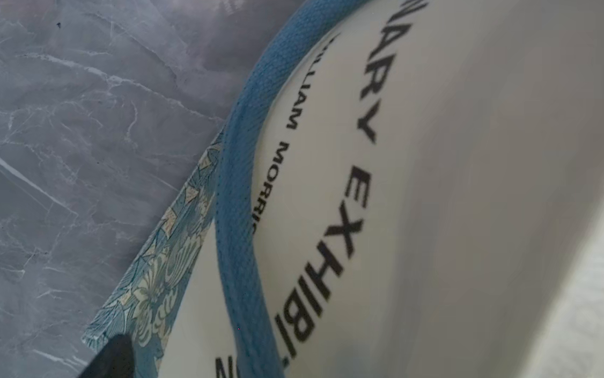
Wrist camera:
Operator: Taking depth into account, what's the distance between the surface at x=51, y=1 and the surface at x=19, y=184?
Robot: Approx. 215 mm
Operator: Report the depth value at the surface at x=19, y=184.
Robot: Approx. 339 mm
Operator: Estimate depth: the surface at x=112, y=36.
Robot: Approx. 366 mm
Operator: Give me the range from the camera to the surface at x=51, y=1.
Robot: Approx. 381 mm
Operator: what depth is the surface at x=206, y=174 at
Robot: Approx. 319 mm
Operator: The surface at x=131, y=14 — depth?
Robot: Approx. 369 mm
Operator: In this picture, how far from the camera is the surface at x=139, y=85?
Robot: Approx. 352 mm
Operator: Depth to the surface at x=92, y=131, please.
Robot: Approx. 344 mm
